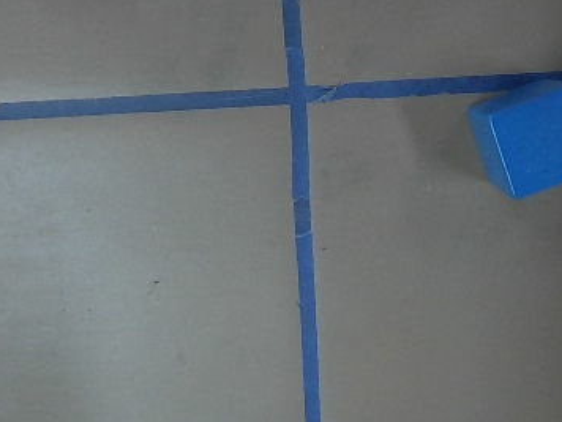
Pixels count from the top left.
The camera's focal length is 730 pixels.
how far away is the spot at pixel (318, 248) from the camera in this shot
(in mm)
about 447 mm
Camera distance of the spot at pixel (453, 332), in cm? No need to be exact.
about 46 cm
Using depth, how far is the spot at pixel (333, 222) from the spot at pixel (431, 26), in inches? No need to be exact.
about 5 in
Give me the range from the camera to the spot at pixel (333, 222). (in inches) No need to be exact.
about 17 in
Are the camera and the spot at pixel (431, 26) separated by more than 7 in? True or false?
true
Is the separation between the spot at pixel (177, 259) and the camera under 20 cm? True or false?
false
